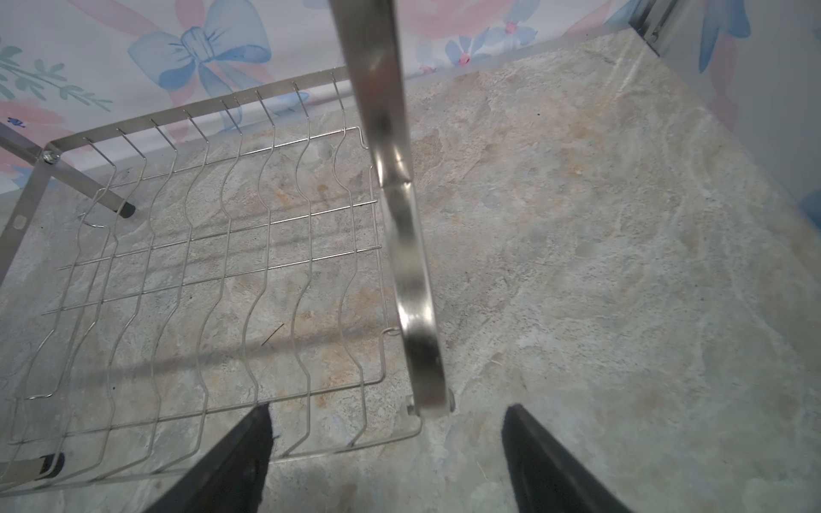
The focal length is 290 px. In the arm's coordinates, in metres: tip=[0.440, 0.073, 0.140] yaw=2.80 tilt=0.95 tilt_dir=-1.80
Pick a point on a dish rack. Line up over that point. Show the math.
Dish rack: pixel (209, 317)
Spot straight below the gripper: (413, 416)
Error right in the image ≈ -0.180 m
Error up in the image ≈ 0.076 m
Image right, in the arm's axes = (cos(yaw), sin(yaw)) = (cos(2.80), sin(2.80)) = (-0.942, 0.335)
Image up, in the arm's axes = (-sin(yaw), cos(yaw)) = (-0.335, -0.942)
Move = error right × image right + error up × image up = -0.180 × (-0.942, 0.335) + 0.076 × (-0.335, -0.942) = (0.144, -0.132) m
Target = tip + move = (0.440, 0.073) + (0.144, -0.132) = (0.584, -0.059) m
Length of the move = √(0.144² + (-0.132)²) = 0.195 m
Already lined up (within 0.02 m)? 0.195 ≥ 0.02, so no
